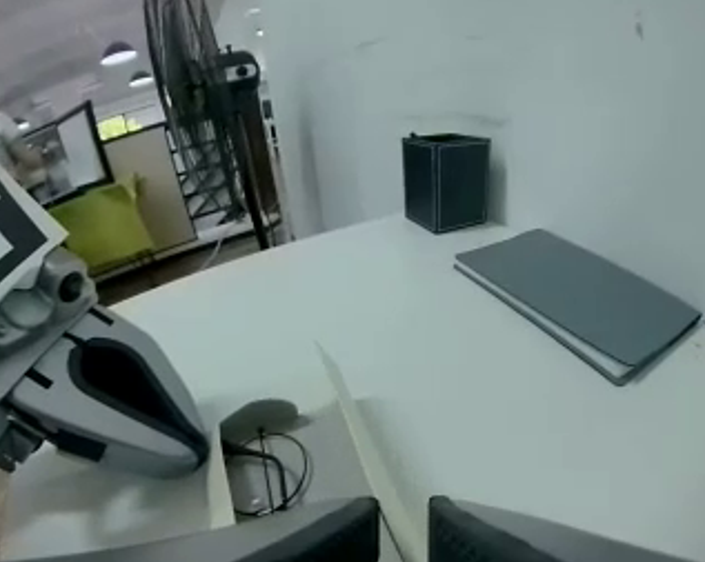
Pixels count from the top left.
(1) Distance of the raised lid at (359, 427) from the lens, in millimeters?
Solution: 210 millimeters.
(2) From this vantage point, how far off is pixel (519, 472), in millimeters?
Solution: 162 millimeters.
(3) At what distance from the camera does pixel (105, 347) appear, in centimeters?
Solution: 18.1 centimeters.
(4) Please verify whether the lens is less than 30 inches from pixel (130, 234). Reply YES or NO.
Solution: NO.
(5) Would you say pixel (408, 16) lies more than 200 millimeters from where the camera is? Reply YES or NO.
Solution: YES.
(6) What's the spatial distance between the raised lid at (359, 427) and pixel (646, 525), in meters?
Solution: 0.187 meters.
